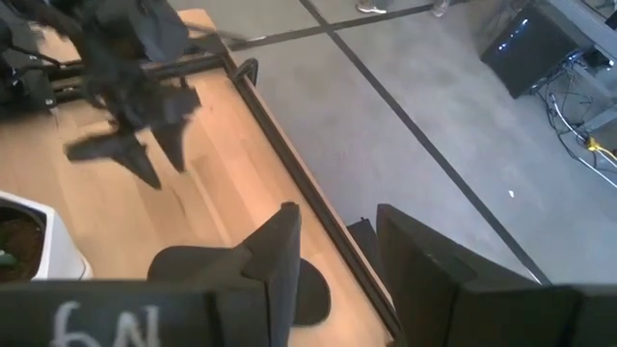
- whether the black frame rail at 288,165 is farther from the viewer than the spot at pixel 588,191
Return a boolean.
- false
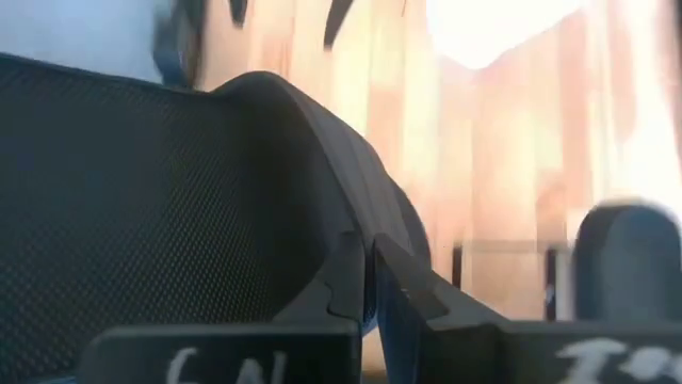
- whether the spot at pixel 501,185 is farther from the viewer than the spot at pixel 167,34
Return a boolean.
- true
